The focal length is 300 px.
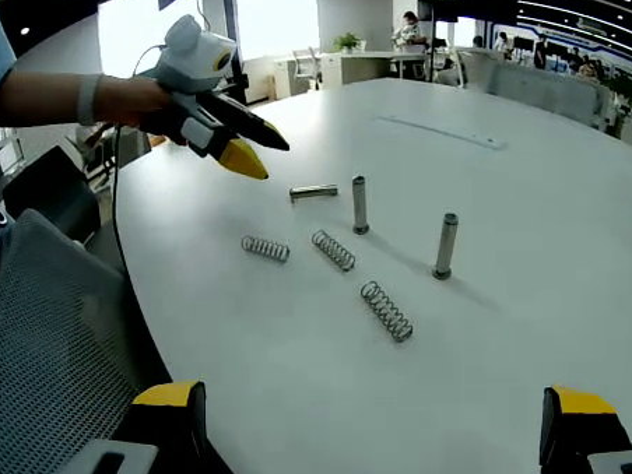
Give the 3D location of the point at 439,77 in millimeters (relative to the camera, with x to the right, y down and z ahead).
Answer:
(1382, -1918, 2928)

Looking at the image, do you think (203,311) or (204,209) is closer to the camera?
(203,311)

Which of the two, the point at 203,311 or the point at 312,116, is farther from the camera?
the point at 312,116

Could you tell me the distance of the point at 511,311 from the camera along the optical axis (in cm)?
19.1

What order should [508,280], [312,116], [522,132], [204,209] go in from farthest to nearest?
[312,116]
[522,132]
[204,209]
[508,280]

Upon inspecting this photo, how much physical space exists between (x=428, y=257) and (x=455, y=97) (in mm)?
796

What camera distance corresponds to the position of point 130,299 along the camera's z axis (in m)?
0.281

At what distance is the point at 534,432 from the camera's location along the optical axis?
114mm

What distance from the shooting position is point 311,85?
13.172 ft

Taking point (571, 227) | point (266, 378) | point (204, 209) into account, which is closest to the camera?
point (266, 378)

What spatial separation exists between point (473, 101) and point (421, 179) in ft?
2.001

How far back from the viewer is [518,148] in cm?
44.1

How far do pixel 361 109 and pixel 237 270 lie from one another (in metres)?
0.575

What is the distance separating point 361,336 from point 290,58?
4.818 metres

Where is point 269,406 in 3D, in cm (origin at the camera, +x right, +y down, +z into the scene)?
(-3.4, 10.7, 16.8)

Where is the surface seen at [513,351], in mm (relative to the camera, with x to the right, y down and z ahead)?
(137, 82, 164)

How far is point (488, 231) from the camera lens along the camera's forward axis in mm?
270

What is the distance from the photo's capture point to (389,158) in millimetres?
431

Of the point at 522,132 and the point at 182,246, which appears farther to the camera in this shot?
the point at 522,132

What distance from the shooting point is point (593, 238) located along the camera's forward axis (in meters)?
0.233

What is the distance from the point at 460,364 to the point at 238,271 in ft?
0.675

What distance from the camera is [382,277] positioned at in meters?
0.243

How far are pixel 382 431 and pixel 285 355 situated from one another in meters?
0.085
